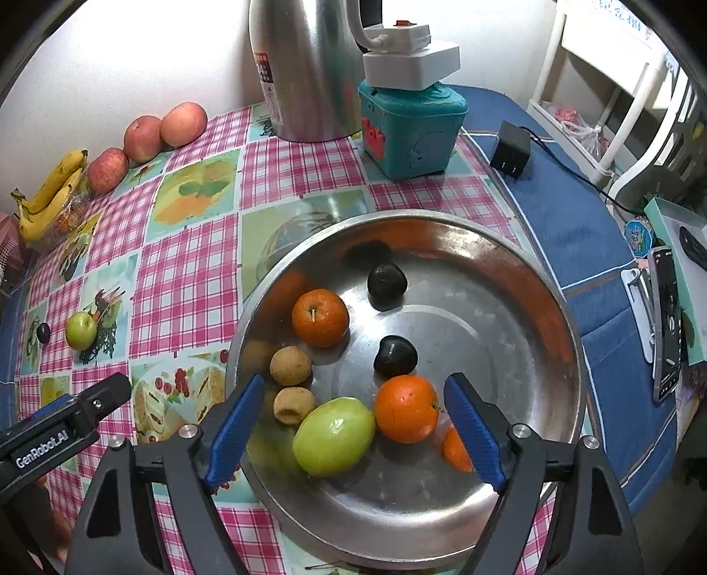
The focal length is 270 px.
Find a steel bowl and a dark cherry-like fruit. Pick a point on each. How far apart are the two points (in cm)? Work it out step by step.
Steel bowl: at (480, 310), depth ≈ 18.4 cm
Dark cherry-like fruit: at (396, 358), depth ≈ 15.5 cm
Offset across the image ≈ 7.4 cm
Depth offset = 18.4 − 15.5 = 2.9 cm
Distance = √(offset across the image² + depth offset²) = √(7.4² + 2.9²) = 7.9 cm
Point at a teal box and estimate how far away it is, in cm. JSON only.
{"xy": [411, 130], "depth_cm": 17.8}
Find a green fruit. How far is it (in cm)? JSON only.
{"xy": [335, 436], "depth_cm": 12.8}
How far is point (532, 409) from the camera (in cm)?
15.1
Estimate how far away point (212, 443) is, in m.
0.064
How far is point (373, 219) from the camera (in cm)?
17.8
